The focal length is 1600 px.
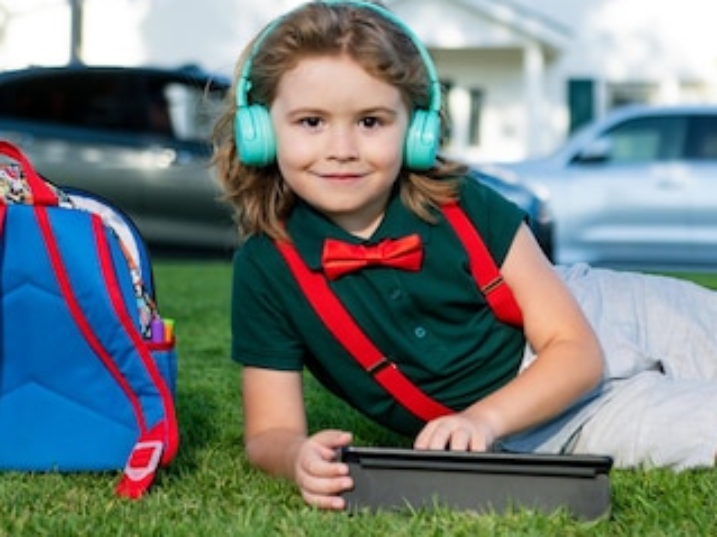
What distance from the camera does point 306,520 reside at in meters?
3.14

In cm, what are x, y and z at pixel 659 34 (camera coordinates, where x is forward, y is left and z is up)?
(2601, -493, 382)

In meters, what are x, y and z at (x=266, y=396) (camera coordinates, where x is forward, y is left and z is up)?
(3.65, 0.21, -0.29)

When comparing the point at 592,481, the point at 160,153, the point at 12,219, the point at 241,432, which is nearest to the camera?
the point at 592,481

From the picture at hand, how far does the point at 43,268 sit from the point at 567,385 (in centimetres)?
123

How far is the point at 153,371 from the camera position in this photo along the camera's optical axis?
369cm

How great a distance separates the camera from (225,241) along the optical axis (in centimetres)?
1349

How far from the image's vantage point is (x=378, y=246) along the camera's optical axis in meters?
3.52

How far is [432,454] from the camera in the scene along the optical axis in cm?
316

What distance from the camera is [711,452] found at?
3606 mm

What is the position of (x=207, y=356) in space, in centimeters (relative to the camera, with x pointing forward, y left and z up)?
(627, 58, -34)

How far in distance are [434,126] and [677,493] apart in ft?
3.05

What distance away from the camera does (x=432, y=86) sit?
11.4 ft

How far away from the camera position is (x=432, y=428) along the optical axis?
3.27m

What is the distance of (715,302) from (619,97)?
75.1 ft

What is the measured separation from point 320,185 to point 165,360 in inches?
26.6

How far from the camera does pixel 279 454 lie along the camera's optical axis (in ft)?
11.5

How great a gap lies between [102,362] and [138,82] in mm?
9978

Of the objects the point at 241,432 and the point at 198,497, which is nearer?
the point at 198,497

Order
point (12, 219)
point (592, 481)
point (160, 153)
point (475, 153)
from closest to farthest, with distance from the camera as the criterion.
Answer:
point (592, 481)
point (12, 219)
point (160, 153)
point (475, 153)

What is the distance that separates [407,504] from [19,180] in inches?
52.6

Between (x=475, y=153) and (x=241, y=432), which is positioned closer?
(x=241, y=432)

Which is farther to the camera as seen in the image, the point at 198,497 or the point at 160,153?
the point at 160,153
